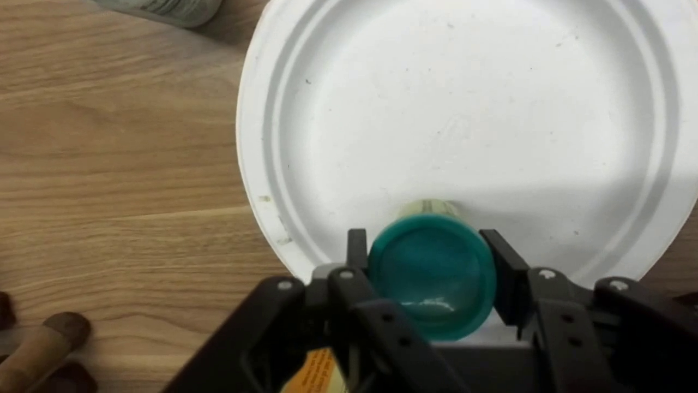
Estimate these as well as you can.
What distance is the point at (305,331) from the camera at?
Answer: 11.5 centimeters
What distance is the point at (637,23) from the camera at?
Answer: 16.3 centimeters
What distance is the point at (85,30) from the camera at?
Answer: 23.3 centimeters
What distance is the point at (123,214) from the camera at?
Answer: 26.3 centimeters
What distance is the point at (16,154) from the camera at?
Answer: 26.8 centimeters
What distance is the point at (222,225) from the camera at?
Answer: 25.0 centimeters
